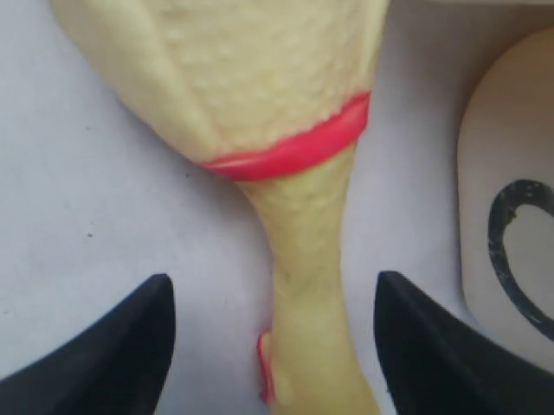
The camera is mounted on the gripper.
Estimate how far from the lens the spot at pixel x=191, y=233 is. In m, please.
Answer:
0.155
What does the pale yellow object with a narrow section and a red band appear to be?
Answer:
A rubber chicken toy
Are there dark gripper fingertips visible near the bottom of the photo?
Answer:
Yes, two of them
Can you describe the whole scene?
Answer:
A pale yellow, rubbery object with a red band lies on a light grey surface, narrowing toward the bottom of the view. Two dark, blurry gripper fingertips show at the lower edge, one on each side of it. At the right is part of a beige item with a dark ring-shaped marking.
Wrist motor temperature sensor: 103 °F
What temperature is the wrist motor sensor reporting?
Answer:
103 °F
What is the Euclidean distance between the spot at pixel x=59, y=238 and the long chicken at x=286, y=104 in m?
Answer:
0.091
